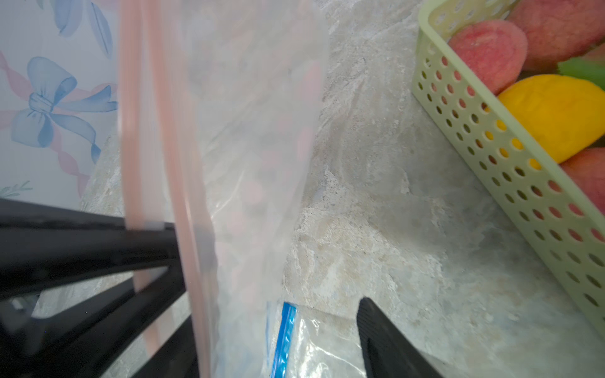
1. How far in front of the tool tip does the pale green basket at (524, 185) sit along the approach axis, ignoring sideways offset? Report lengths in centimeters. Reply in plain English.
Along where the gripper points, the separation between its tips and the pale green basket at (524, 185) is 7.3 cm.
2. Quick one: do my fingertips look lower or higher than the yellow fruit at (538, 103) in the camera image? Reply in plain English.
In the camera image, the fingertips appear lower than the yellow fruit at (538, 103).
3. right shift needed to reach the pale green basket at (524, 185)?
Yes
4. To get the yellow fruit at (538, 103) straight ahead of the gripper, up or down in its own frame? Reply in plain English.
In the gripper frame, the vertical direction toward the yellow fruit at (538, 103) is up.
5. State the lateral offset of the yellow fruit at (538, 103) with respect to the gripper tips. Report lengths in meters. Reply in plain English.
I need to move sideways to line up with the yellow fruit at (538, 103), and the move is 0.173 m to the right.
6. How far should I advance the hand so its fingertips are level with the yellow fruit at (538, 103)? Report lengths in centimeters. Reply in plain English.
Only counting the approach direction, the yellow fruit at (538, 103) is forward of the fingertip plane by 9.6 cm.
